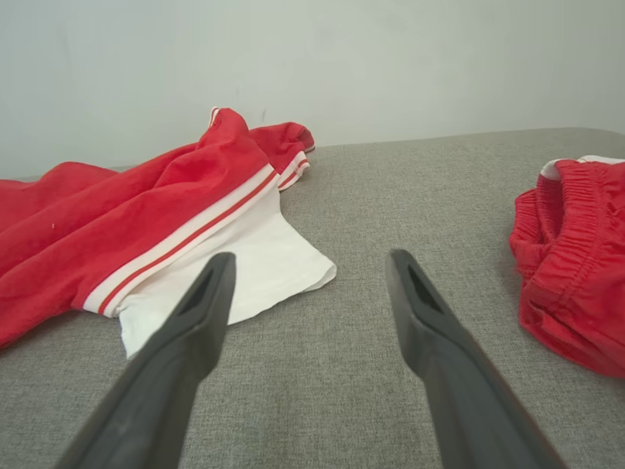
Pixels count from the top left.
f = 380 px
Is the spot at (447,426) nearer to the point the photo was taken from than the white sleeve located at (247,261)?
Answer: Yes.
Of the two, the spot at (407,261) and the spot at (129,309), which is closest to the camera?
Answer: The spot at (407,261).
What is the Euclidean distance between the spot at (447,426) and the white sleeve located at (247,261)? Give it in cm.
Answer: 20 cm.
